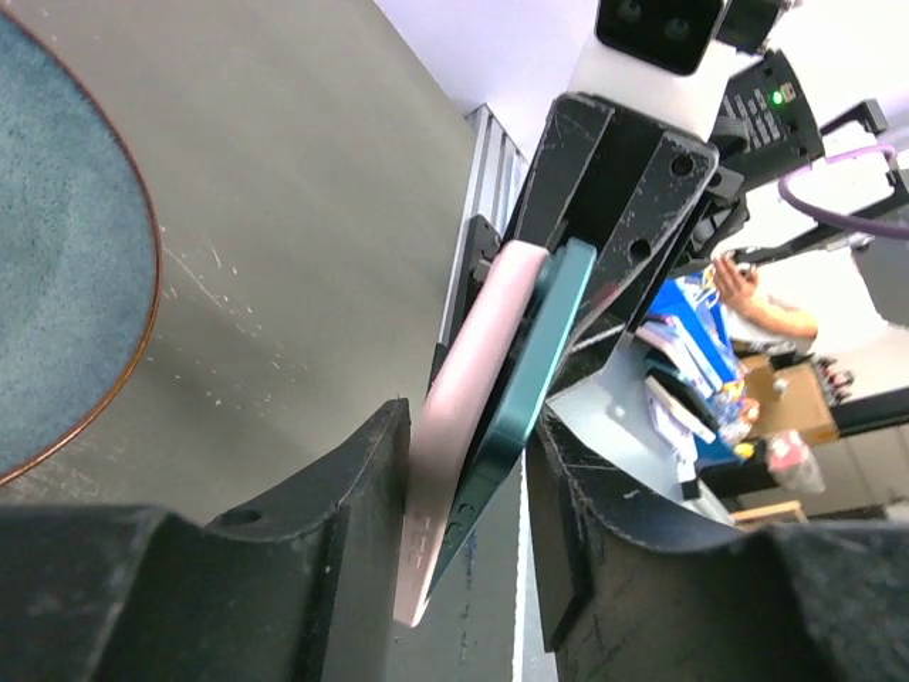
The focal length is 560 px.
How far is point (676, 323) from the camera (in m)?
0.825
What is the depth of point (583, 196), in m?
0.224
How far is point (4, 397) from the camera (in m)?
0.181
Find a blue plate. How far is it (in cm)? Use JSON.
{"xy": [80, 247], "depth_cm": 21.8}
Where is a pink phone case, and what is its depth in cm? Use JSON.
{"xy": [462, 387], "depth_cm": 12.2}
